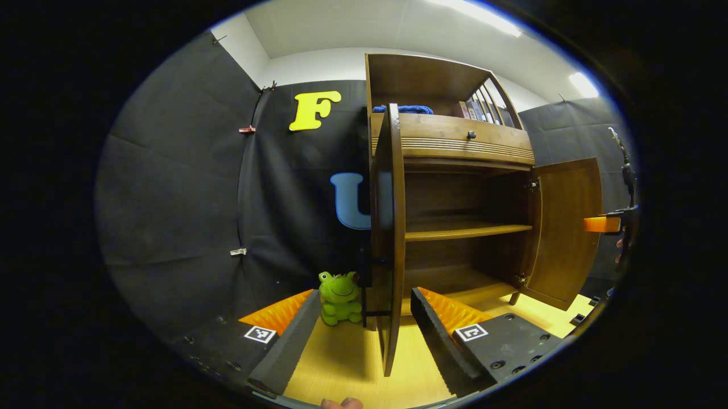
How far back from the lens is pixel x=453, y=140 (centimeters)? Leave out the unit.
8.1

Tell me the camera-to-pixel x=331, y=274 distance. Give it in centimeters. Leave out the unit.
17.3

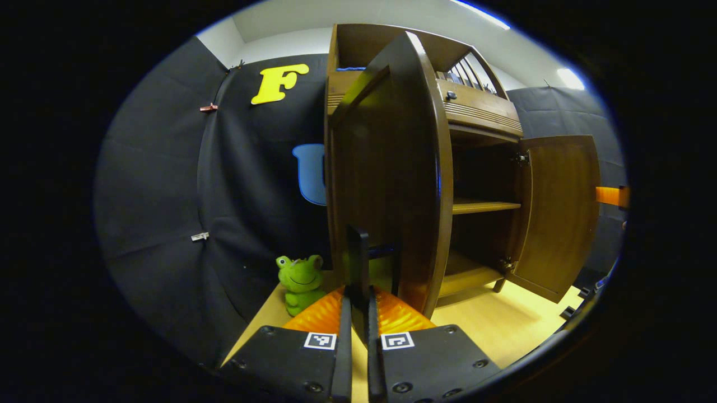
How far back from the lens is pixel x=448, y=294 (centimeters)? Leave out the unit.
7.6

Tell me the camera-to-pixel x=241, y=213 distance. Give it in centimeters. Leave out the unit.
14.0

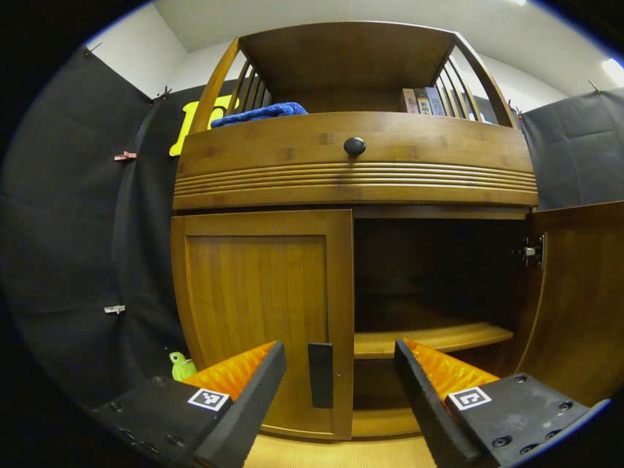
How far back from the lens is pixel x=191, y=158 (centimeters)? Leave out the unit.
31.6

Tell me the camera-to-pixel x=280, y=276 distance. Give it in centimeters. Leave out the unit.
29.1

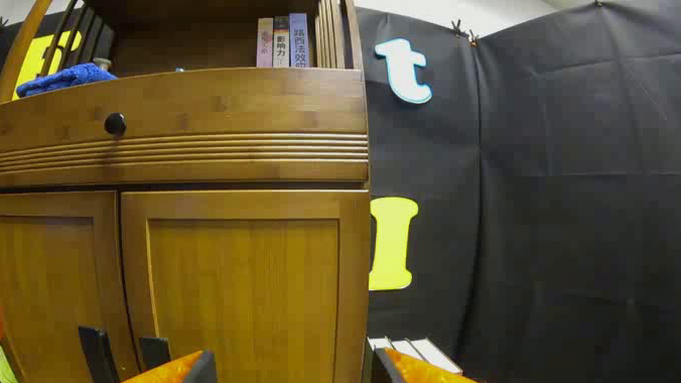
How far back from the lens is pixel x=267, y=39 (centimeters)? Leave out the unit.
58.9

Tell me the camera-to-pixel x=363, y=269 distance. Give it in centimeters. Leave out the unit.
34.4

